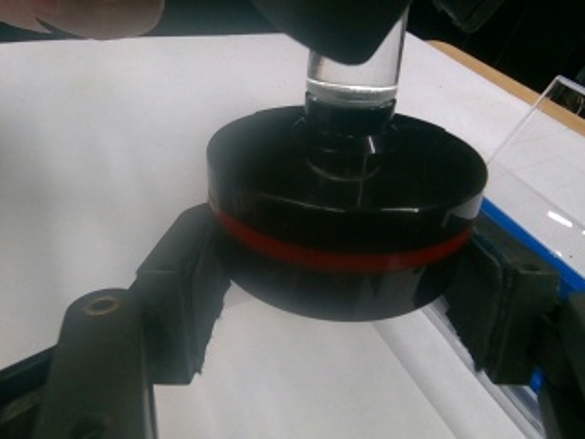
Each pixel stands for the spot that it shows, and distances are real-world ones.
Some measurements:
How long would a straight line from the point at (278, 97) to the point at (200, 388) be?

26.2 cm

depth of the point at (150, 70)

35.8 cm

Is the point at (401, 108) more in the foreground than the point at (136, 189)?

No

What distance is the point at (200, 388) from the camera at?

16.2 cm

